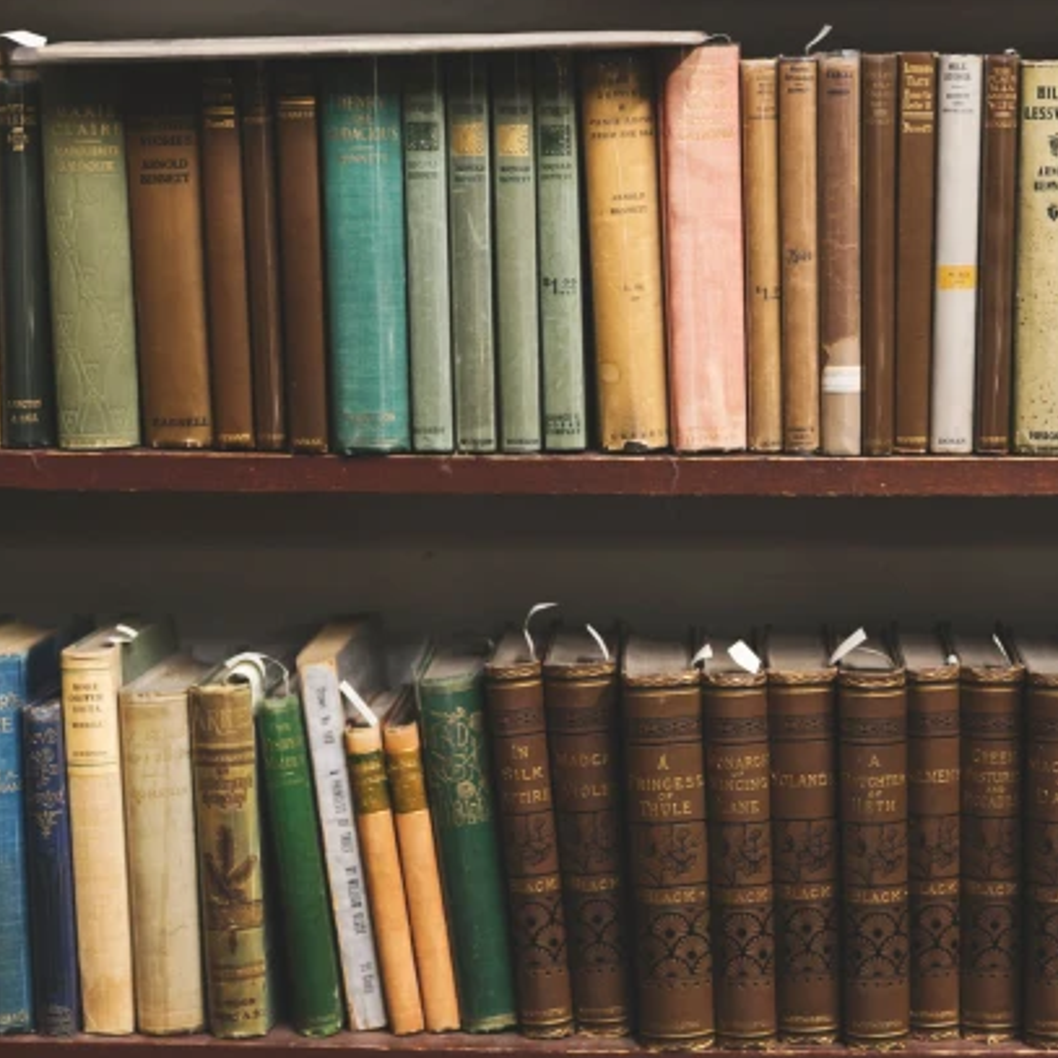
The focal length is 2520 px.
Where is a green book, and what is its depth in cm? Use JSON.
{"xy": [516, 258], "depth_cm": 122.4}
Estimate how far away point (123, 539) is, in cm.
143.9
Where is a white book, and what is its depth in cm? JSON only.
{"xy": [957, 258], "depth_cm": 122.4}
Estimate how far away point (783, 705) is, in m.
1.243
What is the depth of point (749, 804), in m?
1.244
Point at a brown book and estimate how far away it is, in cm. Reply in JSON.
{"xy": [804, 838], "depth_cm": 125.0}
